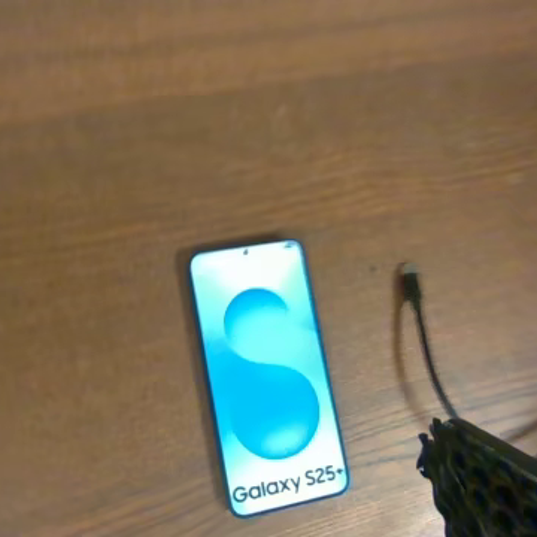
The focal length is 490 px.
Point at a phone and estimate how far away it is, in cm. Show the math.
Pixel: (264, 358)
Endpoints: (247, 247), (290, 504)
Size in the image = sqrt((290 - 247)^2 + (504 - 247)^2) = 261 px
Actual size ≈ 15.6 cm
Distance from the camera = focal length * actual size / size in the image = 490 * 15.6 / 261 = 29.3 cm
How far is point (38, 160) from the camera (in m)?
0.305
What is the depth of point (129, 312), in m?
0.297
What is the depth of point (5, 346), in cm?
28.2
